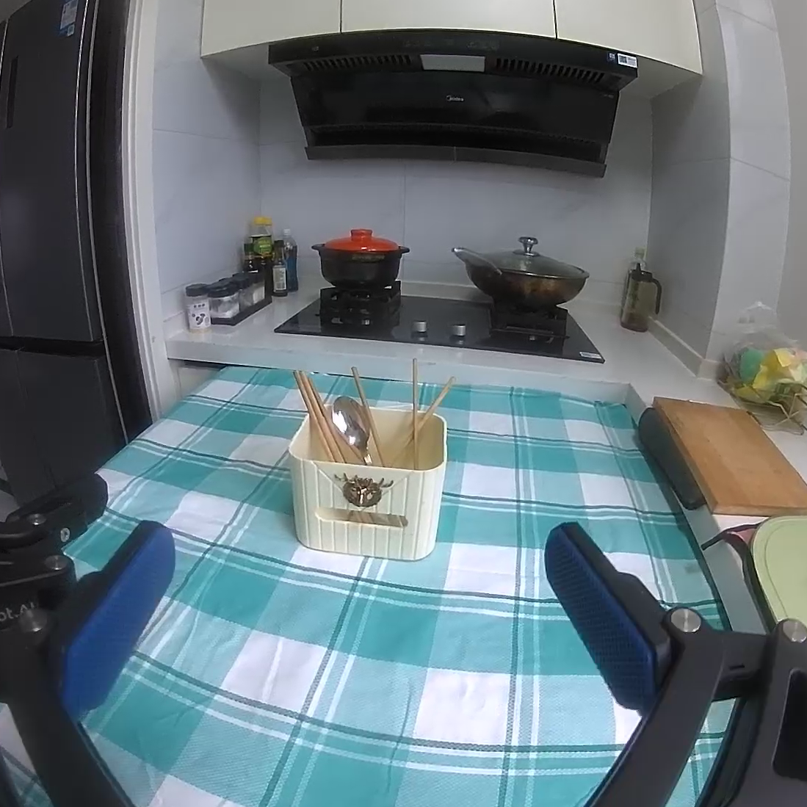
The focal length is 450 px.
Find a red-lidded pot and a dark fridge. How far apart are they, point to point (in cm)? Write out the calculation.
Red-lidded pot: pixel (362, 261), depth ≈ 108.4 cm
Dark fridge: pixel (28, 235), depth ≈ 94.8 cm
Gap in the image plane ≈ 92.7 cm
Depth gap = 108.4 - 94.8 = 13.6 cm
Straight-line distance = sqrt(gap in the image plane^2 + depth gap^2) = sqrt(92.7^2 + 13.6^2) = 93.7 cm
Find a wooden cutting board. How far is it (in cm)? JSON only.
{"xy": [725, 462], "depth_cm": 47.9}
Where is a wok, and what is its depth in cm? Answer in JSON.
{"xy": [520, 283], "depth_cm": 95.6}
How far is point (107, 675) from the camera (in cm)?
7.2
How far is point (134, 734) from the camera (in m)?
0.262
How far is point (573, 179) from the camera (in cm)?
115.8
